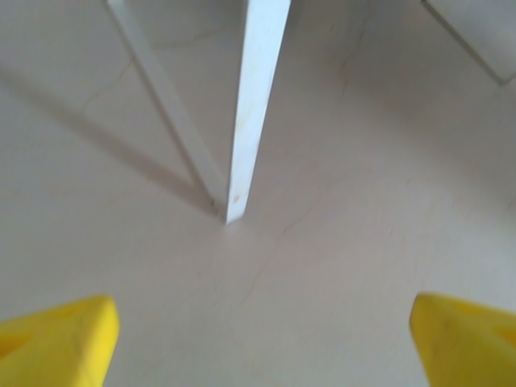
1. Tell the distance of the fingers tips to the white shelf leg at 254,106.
The fingertips are 0.062 m from the white shelf leg at 254,106.
